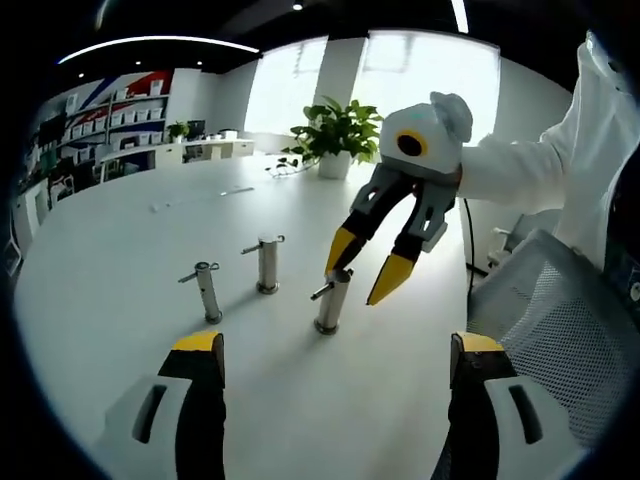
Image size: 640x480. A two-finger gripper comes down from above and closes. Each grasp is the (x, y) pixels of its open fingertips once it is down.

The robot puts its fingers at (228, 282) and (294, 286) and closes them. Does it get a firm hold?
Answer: No

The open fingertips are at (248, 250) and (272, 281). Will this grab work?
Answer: Yes

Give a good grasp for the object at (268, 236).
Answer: [[236, 261], [300, 262]]

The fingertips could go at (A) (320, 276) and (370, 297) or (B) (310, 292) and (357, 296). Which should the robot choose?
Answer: B

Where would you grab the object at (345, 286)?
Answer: [[309, 291], [354, 315]]

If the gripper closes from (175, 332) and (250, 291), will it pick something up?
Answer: No

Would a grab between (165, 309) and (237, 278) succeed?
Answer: Yes

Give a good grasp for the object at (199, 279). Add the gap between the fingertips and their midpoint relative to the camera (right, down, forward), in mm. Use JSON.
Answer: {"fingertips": [[173, 315], [233, 279]], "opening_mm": 71, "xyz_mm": [-112, 46, 157]}

